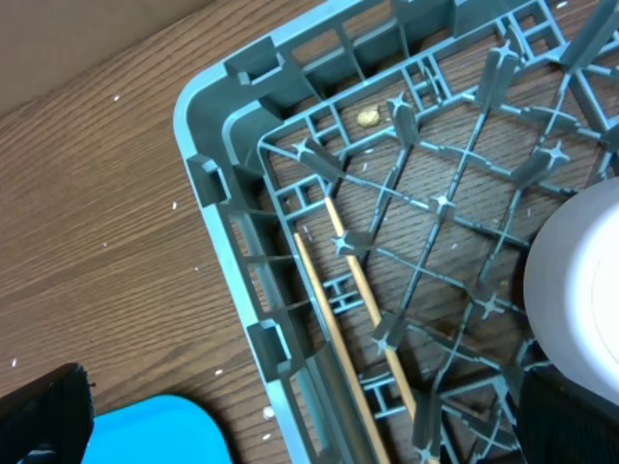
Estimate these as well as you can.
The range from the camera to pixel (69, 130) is 39.3 centimetres.
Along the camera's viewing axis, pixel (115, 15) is 33.9 centimetres out.
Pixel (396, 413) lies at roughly 29.5 centimetres from the camera.
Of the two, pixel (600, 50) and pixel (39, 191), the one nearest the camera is pixel (600, 50).
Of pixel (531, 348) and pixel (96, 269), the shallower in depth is pixel (531, 348).
